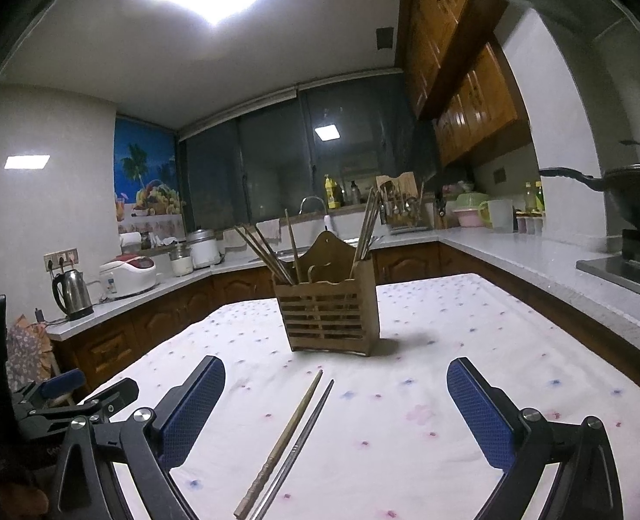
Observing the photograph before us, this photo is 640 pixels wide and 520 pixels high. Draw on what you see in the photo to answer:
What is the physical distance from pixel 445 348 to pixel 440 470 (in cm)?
20.9

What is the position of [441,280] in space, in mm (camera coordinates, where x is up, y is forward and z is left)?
(-52, 659, -323)

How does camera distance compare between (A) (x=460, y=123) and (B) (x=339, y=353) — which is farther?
(A) (x=460, y=123)

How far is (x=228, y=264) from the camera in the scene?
1886 millimetres

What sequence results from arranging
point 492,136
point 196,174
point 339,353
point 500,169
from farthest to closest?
point 196,174 → point 500,169 → point 492,136 → point 339,353

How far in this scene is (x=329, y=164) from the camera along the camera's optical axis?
211.2 cm

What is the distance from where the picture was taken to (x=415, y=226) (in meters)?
1.723

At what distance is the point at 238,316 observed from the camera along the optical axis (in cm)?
68.0

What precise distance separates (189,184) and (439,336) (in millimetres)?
2700

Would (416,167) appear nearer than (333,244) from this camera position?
No

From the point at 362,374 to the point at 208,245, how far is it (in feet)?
6.178

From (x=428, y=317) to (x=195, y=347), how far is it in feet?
1.538

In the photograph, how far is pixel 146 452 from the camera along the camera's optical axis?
0.142ft

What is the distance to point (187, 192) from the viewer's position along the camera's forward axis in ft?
7.904

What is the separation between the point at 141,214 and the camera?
6.028 ft

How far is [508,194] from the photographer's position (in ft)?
4.335

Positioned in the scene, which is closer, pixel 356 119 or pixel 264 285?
pixel 264 285

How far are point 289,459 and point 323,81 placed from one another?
99.62 inches

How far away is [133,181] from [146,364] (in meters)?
1.986

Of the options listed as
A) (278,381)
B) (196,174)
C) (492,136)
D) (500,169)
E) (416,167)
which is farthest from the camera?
(196,174)

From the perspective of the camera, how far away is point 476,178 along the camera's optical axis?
180.6 cm

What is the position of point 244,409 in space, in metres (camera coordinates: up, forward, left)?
(-0.178, 0.277, 0.094)

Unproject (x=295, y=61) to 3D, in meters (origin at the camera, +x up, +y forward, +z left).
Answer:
(1.567, 1.672, 0.213)
